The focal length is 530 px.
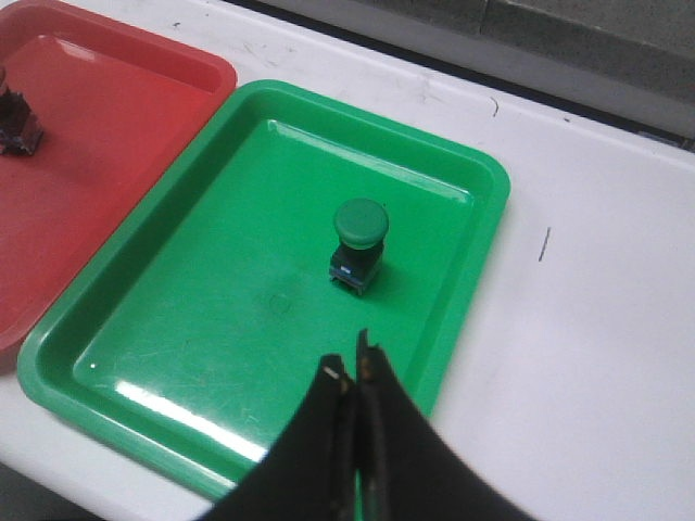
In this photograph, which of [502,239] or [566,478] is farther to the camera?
[502,239]

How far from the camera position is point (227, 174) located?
467 mm

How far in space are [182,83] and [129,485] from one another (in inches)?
14.30

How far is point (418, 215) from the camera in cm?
45.5

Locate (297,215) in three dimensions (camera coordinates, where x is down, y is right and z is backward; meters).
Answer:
(-0.027, -0.040, -0.448)

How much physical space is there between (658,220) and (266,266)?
0.339 metres

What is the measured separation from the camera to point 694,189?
489 mm

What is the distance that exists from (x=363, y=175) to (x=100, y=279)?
22.9 centimetres

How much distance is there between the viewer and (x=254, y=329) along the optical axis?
390mm

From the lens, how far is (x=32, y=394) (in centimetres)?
33.0

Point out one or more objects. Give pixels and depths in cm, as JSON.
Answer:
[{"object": "white table", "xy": [586, 326], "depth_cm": 40.8}, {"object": "green tray", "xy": [217, 315], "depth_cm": 39.4}]

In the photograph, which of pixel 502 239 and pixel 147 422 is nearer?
pixel 147 422

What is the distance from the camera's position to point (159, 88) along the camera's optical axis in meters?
0.519

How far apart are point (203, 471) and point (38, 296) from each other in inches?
6.52

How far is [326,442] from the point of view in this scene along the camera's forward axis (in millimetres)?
78

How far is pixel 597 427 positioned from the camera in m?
0.366

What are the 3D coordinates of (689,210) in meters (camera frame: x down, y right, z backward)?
(-0.033, 0.304, -0.476)

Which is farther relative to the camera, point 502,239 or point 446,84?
point 446,84
